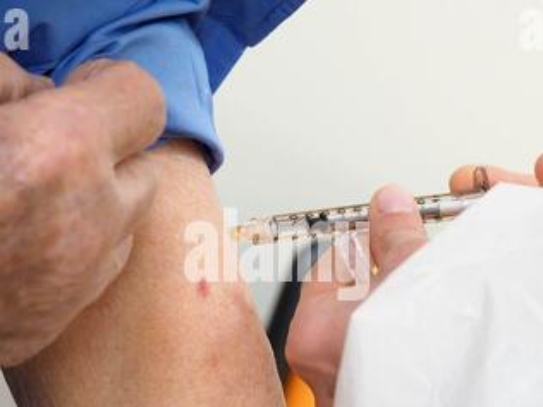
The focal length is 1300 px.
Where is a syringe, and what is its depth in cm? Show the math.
Location: (342, 220)
Opposite edges: (234, 234), (481, 196)
Size in pixels = √((481 − 234)² + (234 − 196)²) = 250 px
Physical size ≈ 9.5 cm
Distance = focal length × physical size / size in pixels = 1300 × 9.5 / 250 = 49.4 cm
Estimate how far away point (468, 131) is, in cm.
69.9
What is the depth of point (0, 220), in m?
0.323
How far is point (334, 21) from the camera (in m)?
0.693
